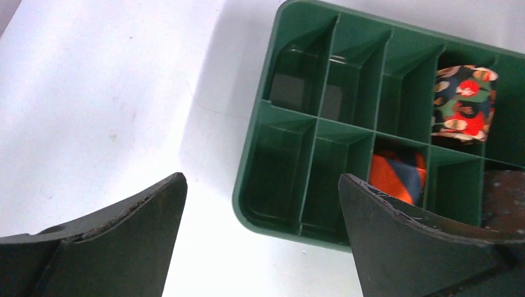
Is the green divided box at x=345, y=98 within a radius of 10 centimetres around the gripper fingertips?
No
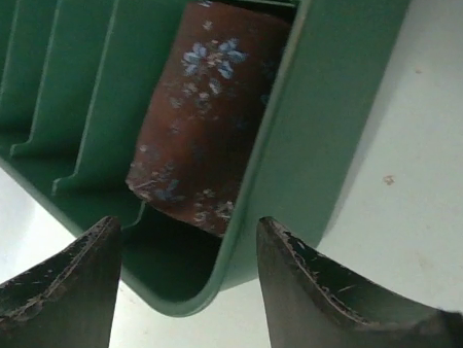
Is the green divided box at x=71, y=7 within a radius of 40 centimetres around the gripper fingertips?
Yes
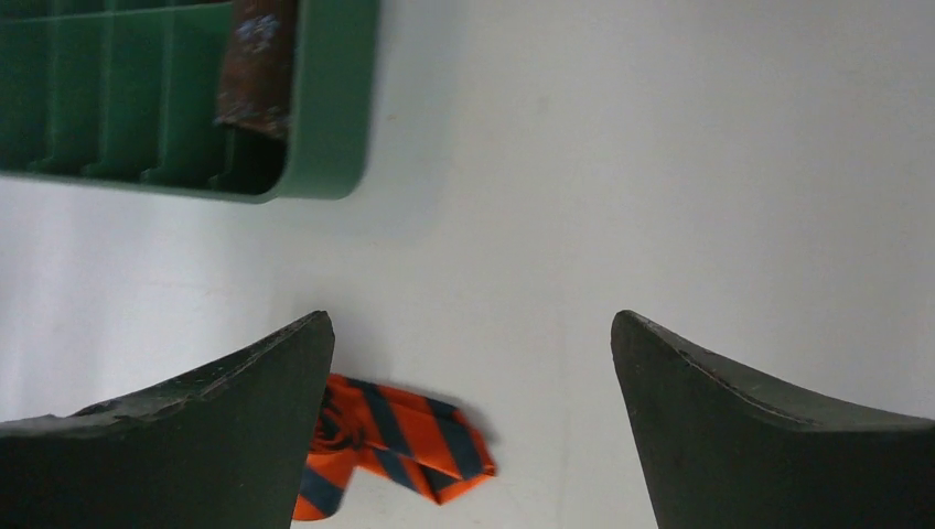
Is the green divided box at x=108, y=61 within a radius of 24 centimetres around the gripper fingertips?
No
